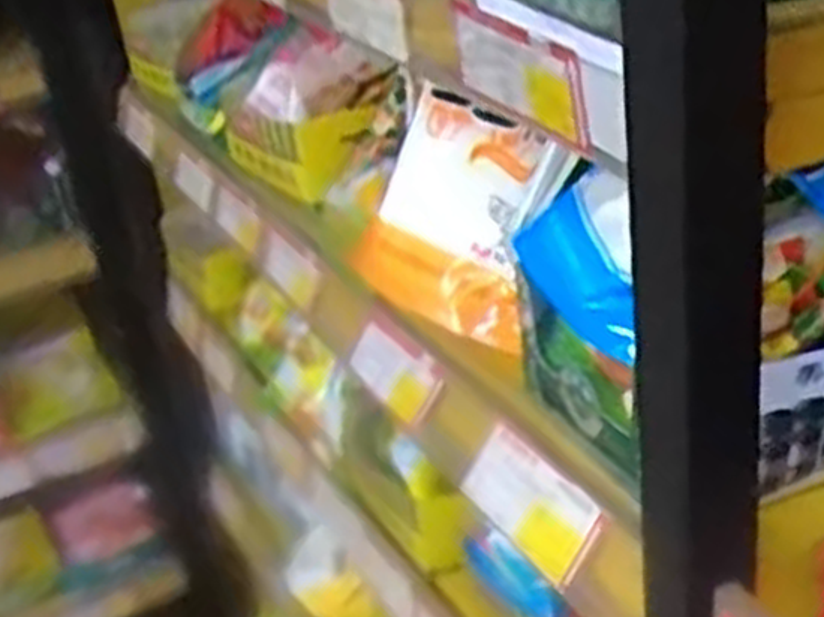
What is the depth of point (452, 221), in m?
0.61
